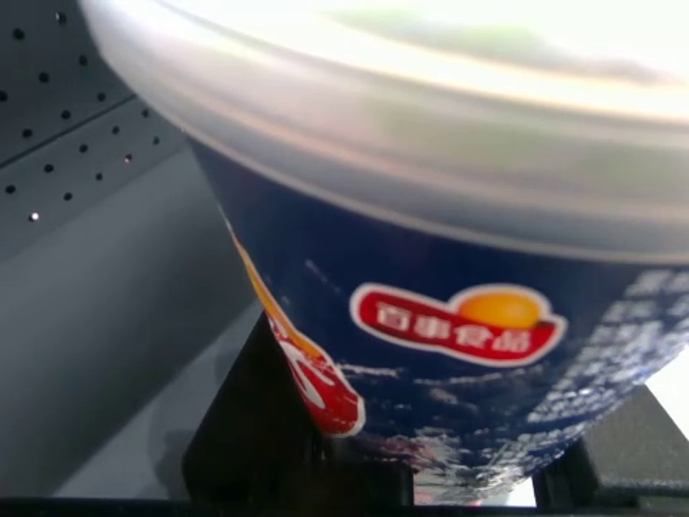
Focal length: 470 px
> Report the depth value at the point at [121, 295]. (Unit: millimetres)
272
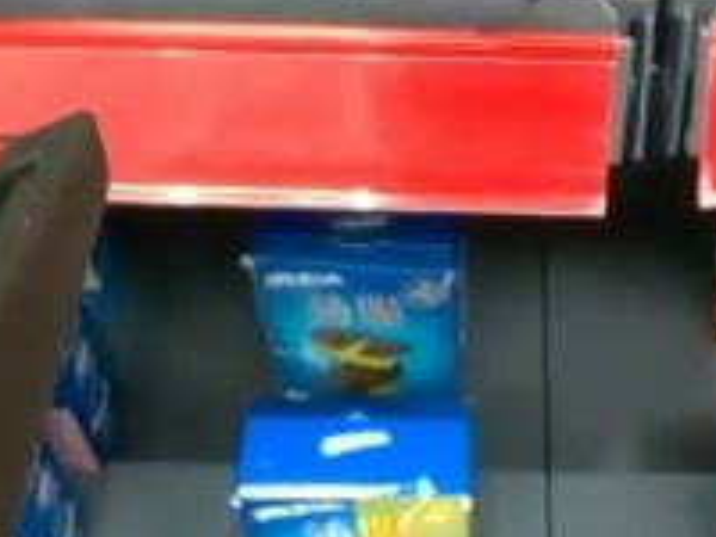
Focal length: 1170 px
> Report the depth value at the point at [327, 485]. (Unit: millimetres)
488
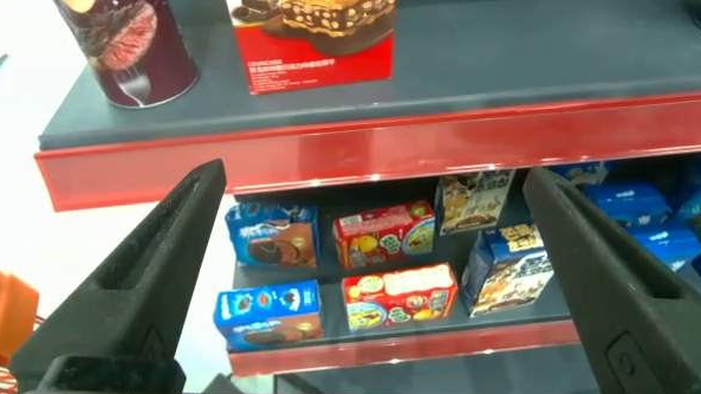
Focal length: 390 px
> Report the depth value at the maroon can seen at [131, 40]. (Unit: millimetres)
214
